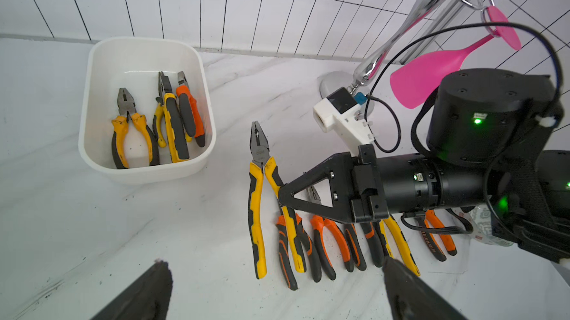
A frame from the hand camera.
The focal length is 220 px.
The white storage box at (138,60) sits 44.6 centimeters from the gripper's fingertips.
The gap between the jaw tips and the yellow-and-black pliers at (260,187) is about 14.3 centimeters.
